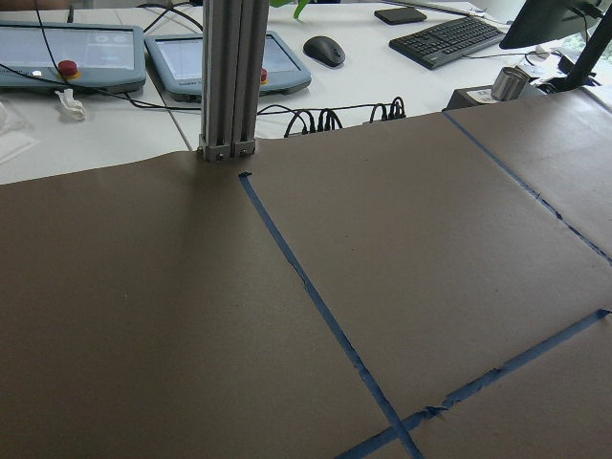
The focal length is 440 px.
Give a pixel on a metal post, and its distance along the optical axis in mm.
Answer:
(229,76), 491 mm

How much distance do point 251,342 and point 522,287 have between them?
1.072 ft

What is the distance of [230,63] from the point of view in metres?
0.480

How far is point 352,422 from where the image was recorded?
1.232 feet

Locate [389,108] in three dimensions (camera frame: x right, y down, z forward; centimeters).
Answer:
(16.1, -23.9, 86.2)

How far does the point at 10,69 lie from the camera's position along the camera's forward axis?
0.745m

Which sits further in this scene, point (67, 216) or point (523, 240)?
point (523, 240)

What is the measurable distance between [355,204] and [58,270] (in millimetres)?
339

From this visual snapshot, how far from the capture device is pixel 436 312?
472mm

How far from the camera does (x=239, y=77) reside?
0.499 m

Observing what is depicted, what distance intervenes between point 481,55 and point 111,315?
1214 millimetres

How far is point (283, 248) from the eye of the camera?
0.495m

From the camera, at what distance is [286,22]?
45.75 inches

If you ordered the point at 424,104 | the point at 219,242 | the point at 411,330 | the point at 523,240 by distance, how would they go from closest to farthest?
the point at 411,330 < the point at 219,242 < the point at 523,240 < the point at 424,104

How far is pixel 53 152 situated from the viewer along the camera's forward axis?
0.677 metres

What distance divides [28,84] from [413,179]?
648 mm

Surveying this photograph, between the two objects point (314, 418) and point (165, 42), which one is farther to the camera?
point (165, 42)

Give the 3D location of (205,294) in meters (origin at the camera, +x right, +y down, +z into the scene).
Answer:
(-0.099, 0.061, 0.436)
